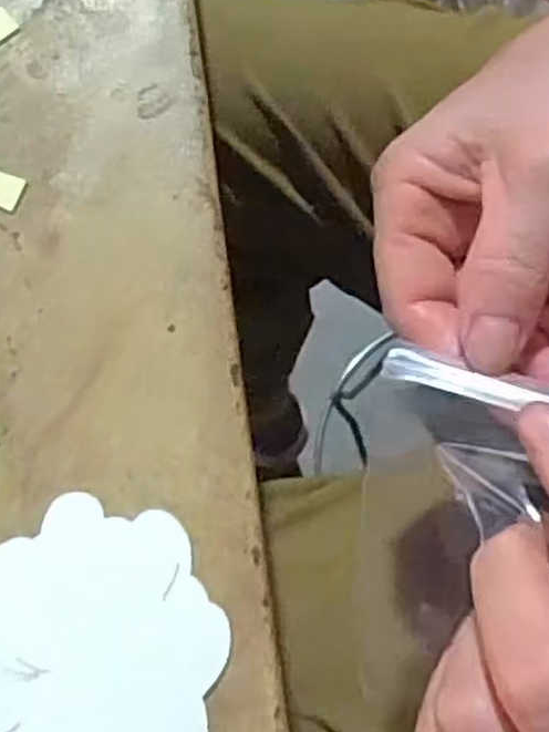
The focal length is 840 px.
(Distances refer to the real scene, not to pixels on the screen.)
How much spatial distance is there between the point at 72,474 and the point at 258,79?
0.226 metres

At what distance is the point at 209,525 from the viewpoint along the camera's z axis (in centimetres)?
24.3

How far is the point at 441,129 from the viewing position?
243 millimetres

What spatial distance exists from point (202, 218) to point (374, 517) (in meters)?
0.177

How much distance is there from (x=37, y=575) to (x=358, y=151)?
0.257 m

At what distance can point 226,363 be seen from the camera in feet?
0.825

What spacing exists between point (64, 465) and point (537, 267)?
142 mm

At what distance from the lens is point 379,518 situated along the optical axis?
38.0 cm

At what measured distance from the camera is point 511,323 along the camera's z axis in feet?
0.755

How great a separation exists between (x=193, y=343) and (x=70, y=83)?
0.098 meters

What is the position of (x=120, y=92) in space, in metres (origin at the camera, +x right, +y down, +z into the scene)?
(-0.052, -0.091, 0.265)

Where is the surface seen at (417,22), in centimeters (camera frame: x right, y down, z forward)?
(7.4, -17.9, 42.0)

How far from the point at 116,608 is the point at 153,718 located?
0.092 feet

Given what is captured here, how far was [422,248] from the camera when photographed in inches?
9.71

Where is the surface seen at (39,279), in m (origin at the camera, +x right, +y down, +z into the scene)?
(-0.073, -0.027, 0.251)

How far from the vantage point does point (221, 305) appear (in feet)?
0.834

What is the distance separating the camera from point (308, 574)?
0.367 m

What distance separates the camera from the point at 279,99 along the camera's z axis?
388 millimetres
